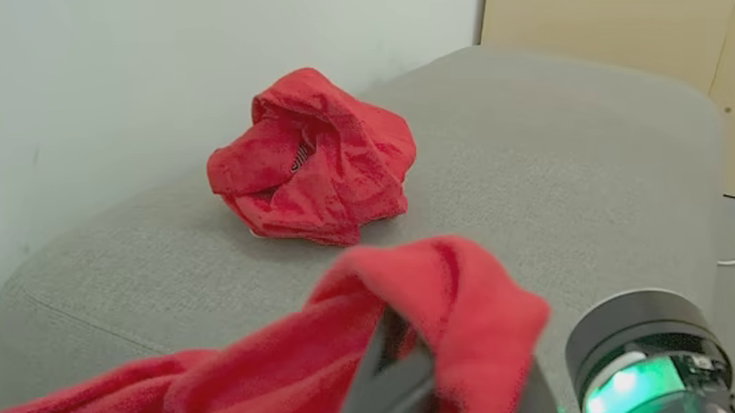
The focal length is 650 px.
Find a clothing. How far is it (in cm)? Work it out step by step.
Position in the image: (307, 177)
Edges: (252, 118), (383, 217)
Apparent size = √((383 − 252)² + (217 − 118)²) = 164 px
Actual size ≈ 13.0 cm
Distance from the camera = focal length × actual size / apparent size = 650 × 13.0 / 164 = 51.5 cm
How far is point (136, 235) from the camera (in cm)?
54.6
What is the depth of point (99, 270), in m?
0.51
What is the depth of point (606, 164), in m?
0.74
